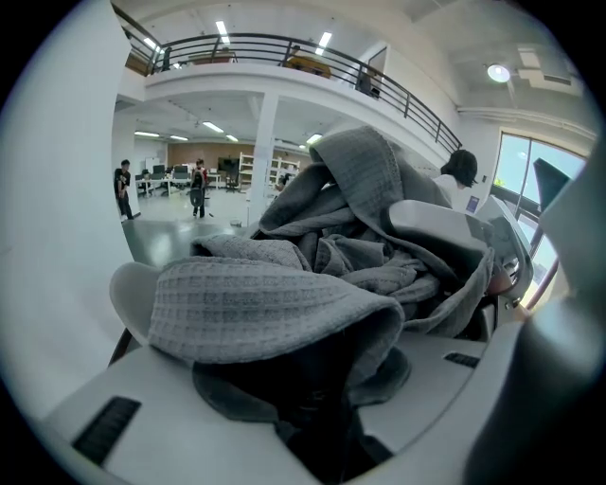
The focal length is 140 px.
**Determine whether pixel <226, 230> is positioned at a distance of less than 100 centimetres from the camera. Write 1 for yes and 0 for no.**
0

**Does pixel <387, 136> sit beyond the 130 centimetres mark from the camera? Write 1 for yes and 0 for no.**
1

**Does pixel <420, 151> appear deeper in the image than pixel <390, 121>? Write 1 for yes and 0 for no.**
1

